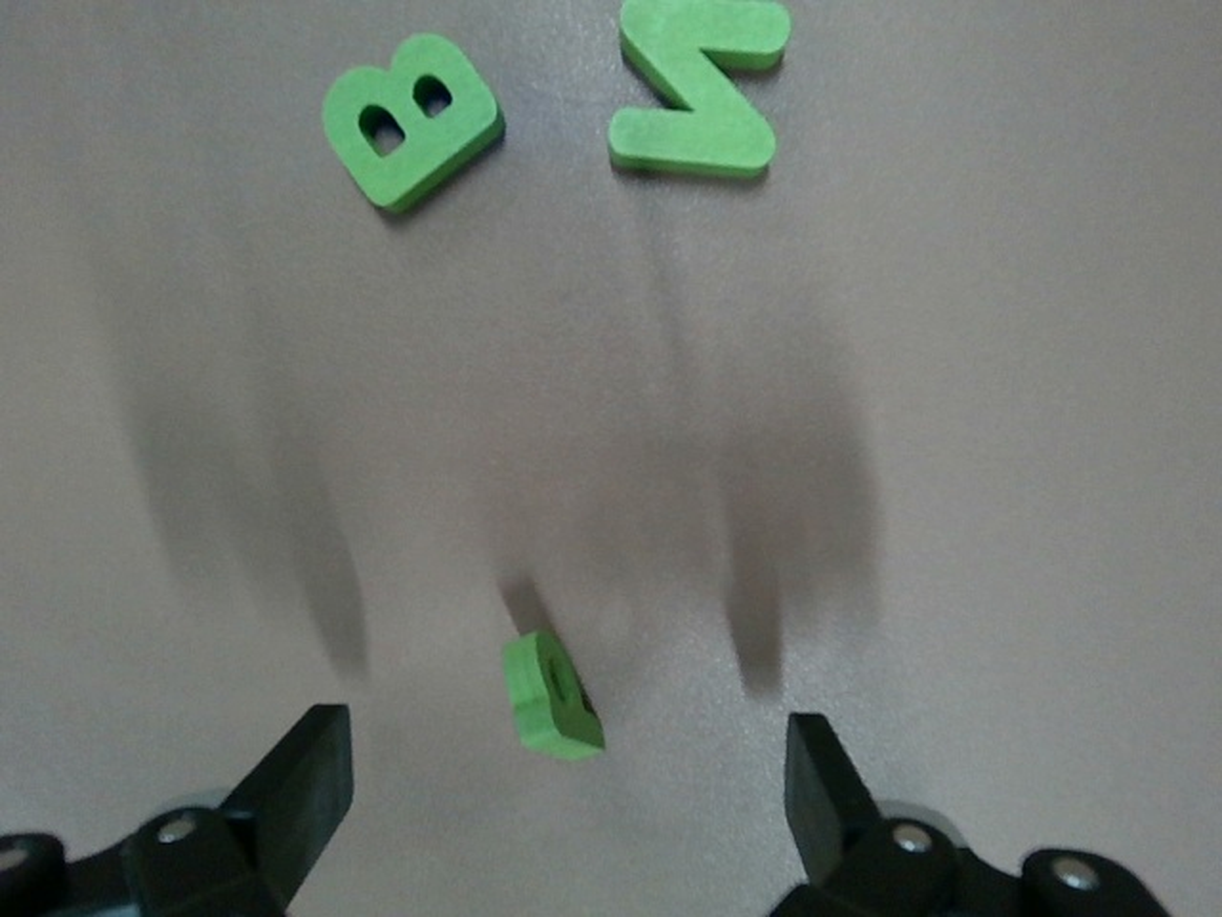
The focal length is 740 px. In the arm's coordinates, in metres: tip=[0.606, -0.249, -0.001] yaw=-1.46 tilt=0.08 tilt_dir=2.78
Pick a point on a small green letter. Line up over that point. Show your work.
Small green letter: pixel (550, 694)
Spot straight below the gripper: (570, 746)
Gap right in the picture: about -0.002 m
Gap up in the picture: about 0.019 m
Picture right, in the arm's axes = (cos(yaw), sin(yaw)) = (cos(-1.46), sin(-1.46)) = (0.111, -0.994)
Picture up, in the arm's axes = (-sin(yaw), cos(yaw)) = (0.994, 0.111)
Move = gap right * picture right + gap up * picture up = -0.002 * (0.111, -0.994) + 0.019 * (0.994, 0.111) = (0.019, 0.004) m
New position = tip + move = (0.606, -0.249) + (0.019, 0.004) = (0.625, -0.245) m
Distance to move = sqrt(0.019^2 + 0.004^2) = 0.019 m
Already lined up (within 0.02 m)? 0.019 < 0.02, so yes
